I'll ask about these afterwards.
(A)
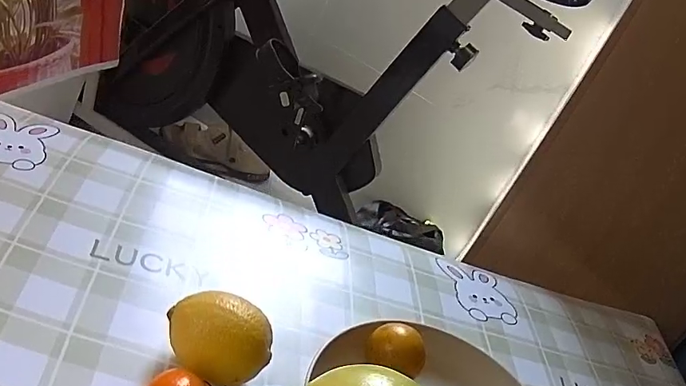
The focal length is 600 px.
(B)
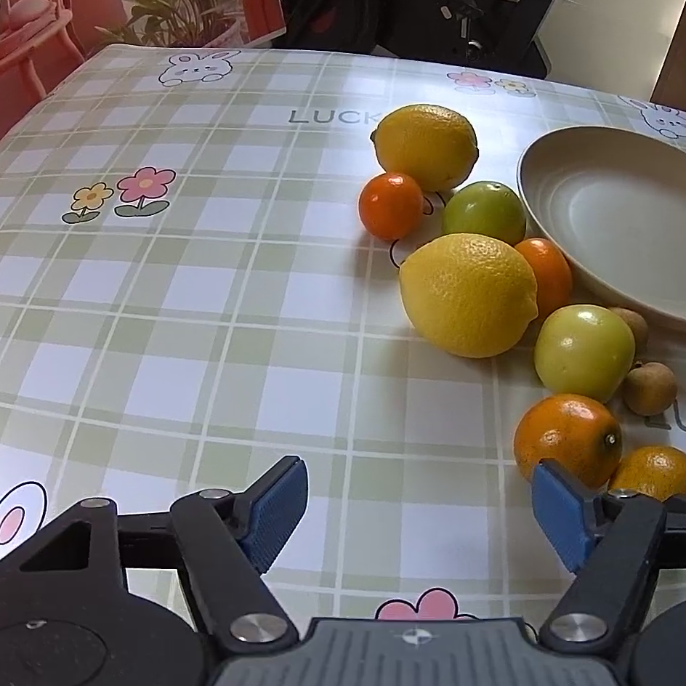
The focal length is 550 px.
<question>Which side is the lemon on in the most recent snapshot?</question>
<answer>Right.</answer>
